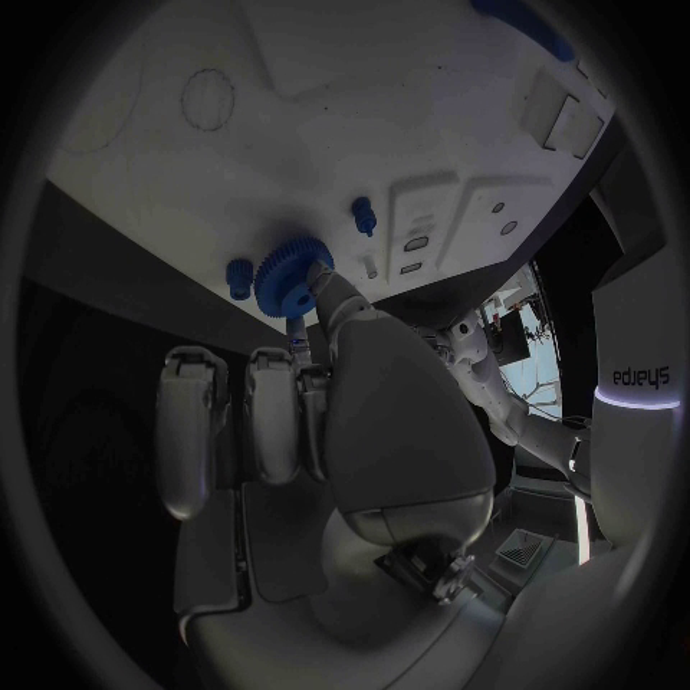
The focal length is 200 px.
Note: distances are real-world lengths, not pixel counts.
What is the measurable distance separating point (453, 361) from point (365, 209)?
309mm

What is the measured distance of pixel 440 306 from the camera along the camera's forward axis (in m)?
0.389

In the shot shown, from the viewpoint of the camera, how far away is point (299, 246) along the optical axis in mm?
127

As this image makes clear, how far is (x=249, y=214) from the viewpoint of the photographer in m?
0.100

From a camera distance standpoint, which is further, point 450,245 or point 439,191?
point 450,245

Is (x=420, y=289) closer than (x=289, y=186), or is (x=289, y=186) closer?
(x=289, y=186)

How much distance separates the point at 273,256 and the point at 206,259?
0.052 metres

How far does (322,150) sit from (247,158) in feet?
0.125

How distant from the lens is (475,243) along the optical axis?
0.176 meters

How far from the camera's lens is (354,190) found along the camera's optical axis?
10.8cm

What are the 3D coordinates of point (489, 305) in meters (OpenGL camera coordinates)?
(1.191, 0.246, -1.259)

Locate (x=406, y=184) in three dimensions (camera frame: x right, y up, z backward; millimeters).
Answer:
(44, 85, -108)

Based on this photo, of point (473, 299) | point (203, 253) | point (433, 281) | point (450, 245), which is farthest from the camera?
point (473, 299)

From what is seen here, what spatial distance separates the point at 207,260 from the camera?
117mm

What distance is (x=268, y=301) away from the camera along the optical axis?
14.8cm

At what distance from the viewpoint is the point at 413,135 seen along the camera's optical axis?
3.10 inches

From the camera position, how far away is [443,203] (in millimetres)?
121

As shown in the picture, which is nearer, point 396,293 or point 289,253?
point 289,253

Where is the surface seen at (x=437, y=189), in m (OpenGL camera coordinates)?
(0.068, 0.087, -0.108)

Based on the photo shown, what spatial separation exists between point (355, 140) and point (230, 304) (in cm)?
17.2

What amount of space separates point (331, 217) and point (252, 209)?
0.176 feet

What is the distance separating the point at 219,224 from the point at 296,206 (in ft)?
0.164

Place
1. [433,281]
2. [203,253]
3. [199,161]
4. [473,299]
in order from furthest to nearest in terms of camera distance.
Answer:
[473,299] → [433,281] → [203,253] → [199,161]
